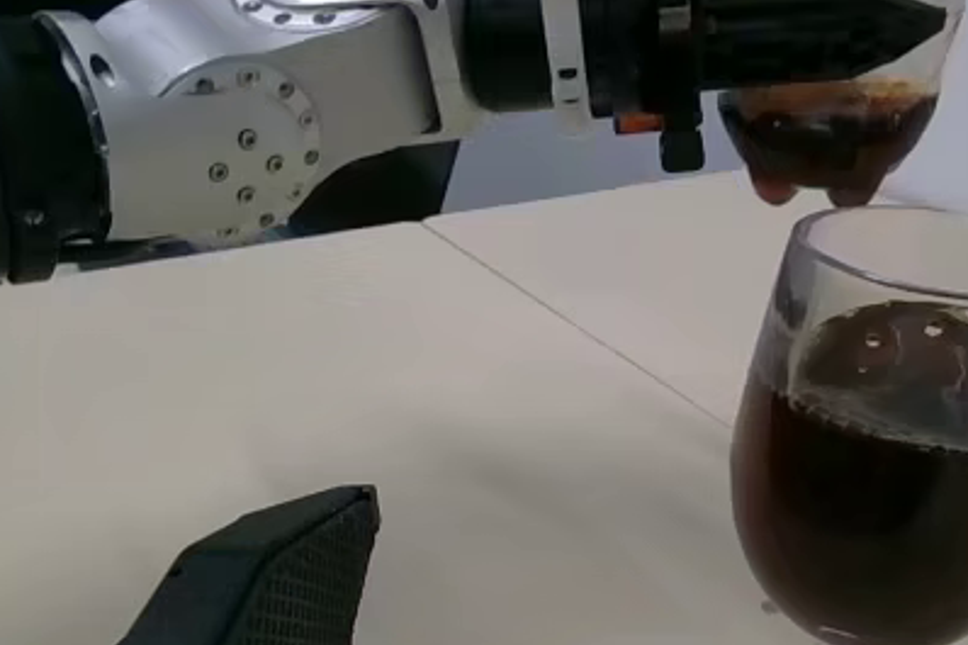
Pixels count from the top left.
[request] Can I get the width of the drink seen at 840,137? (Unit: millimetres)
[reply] I'd put it at 33 millimetres.
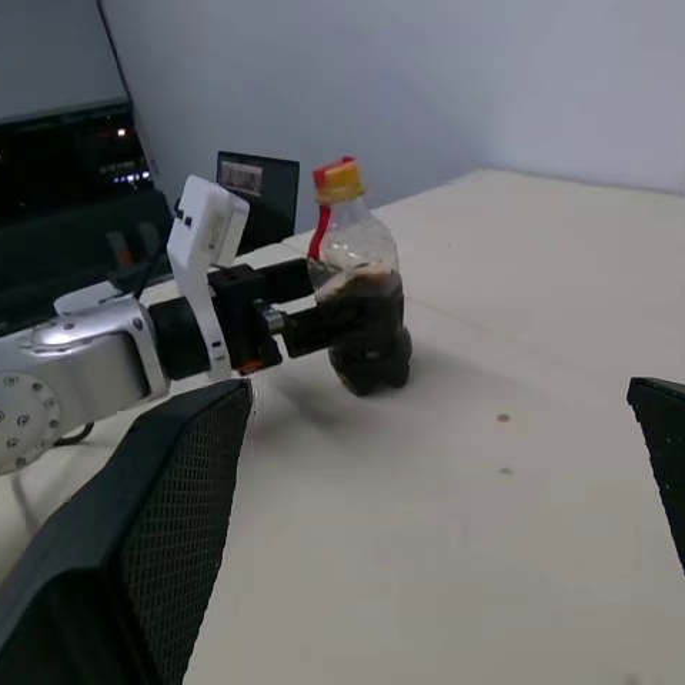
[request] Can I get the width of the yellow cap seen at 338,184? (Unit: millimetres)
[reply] I'd put it at 27 millimetres.
